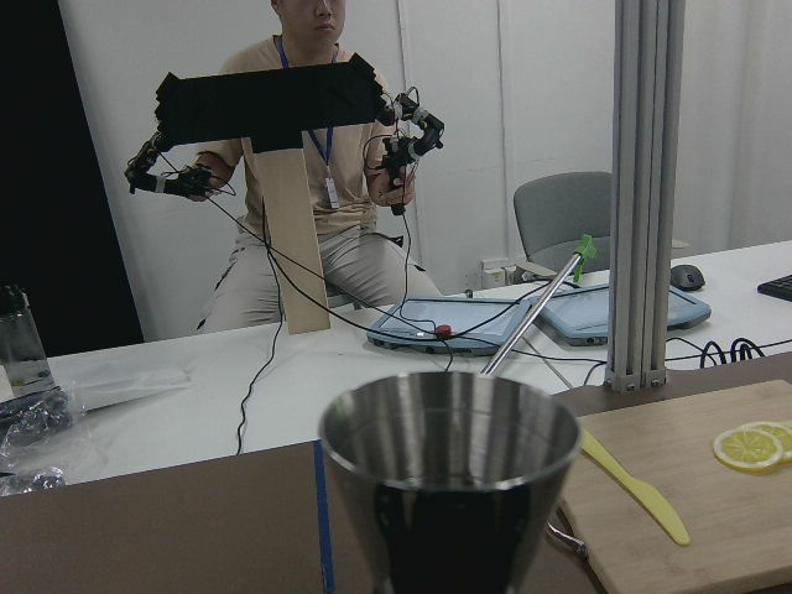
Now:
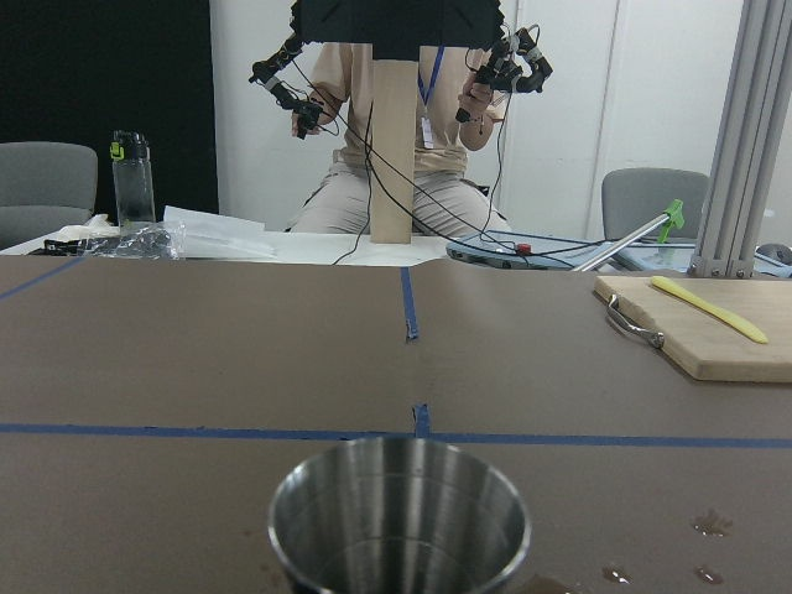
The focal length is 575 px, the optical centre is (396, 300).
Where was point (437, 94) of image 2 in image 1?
[335, 153]
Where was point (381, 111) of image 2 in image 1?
[274, 207]
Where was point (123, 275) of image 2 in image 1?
[3, 536]
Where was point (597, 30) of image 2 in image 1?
[482, 39]
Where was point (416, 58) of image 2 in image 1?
[299, 145]
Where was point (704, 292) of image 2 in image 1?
[622, 440]
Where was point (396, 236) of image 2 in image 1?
[314, 325]
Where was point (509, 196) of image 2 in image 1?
[426, 215]
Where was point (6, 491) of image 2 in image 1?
out of view
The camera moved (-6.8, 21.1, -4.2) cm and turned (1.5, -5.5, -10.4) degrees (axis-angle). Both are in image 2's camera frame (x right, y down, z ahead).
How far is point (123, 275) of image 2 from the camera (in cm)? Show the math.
Same point in image 1: (3, 536)
Lens distortion: small
With the camera's turn undone = (3, 536) rotated by (-1.5, 5.5, 10.4) degrees = (41, 472)
Parallax in y = 472 - 275 = 197 px
Pixels from centre = 472 - 300 = 172 px
Depth = (focal length × move down - pixels from centre × move ahead) / parallax = (575 × 21.1 - 172 × (-4.2)) / 197 = (12132.5 - (-722.4)) / 197 = 12854.9 / 197 = 65.3 cm
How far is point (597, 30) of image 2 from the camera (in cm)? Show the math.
Same point in image 1: (482, 39)
Lens distortion: small
With the camera's turn undone = (482, 39) rotated by (-1.5, 5.5, 10.4) degrees = (583, 76)
Parallax in y = 76 - 30 = 46 px
Pixels from centre = 76 - 300 = -224 px
Depth = (focal length × move down - pixels from centre × move ahead) / parallax = (575 × 21.1 - (-224) × (-4.2)) / 46 = (12132.5 - 940.8) / 46 = 11191.7 / 46 = 243.3 cm
